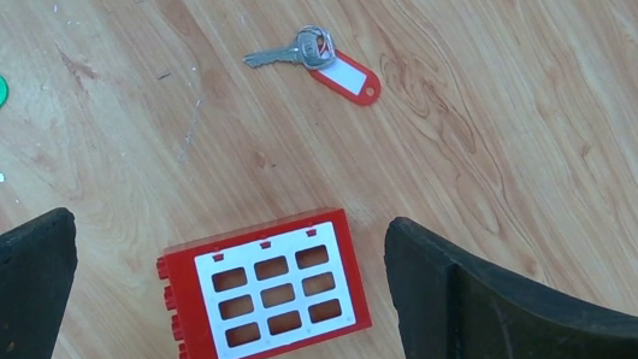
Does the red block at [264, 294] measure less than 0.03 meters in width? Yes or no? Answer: no
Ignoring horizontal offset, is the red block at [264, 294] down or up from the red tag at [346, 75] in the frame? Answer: down
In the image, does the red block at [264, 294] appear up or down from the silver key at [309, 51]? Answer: down
